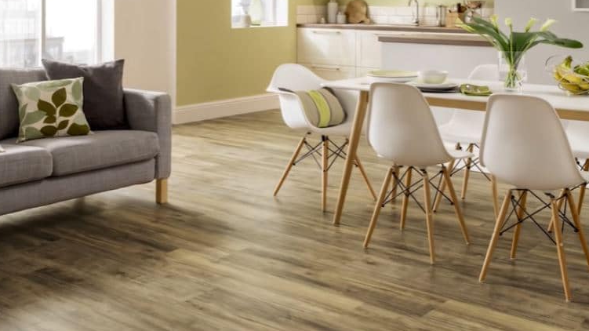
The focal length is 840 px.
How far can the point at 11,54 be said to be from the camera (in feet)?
21.6

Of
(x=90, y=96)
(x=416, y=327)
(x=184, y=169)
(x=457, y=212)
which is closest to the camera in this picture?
(x=416, y=327)

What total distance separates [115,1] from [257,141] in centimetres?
171

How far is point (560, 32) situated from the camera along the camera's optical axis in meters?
5.49

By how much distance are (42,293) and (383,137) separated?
1.65m

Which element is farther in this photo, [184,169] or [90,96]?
[184,169]

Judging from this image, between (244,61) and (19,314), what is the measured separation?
18.3 feet

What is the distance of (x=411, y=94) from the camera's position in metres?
3.75

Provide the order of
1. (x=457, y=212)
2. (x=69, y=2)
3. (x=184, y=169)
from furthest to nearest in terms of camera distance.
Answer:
(x=69, y=2), (x=184, y=169), (x=457, y=212)

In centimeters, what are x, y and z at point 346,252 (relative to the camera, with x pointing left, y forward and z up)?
(-25, 400, -41)

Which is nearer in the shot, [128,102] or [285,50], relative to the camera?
[128,102]

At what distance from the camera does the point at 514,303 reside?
332cm

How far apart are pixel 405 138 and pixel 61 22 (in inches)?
161

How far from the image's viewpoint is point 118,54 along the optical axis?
7.30 m

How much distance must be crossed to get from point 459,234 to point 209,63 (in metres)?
4.34

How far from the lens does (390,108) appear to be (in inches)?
152

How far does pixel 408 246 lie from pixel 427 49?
240 cm

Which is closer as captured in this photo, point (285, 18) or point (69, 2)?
point (69, 2)

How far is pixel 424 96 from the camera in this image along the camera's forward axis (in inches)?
160

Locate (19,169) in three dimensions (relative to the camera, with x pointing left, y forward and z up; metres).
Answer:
(1.31, 4.06, -0.02)

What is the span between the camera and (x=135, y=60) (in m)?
7.47

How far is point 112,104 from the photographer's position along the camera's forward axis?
191 inches

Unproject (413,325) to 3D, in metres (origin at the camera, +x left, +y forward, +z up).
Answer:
(-0.44, 3.09, -0.59)
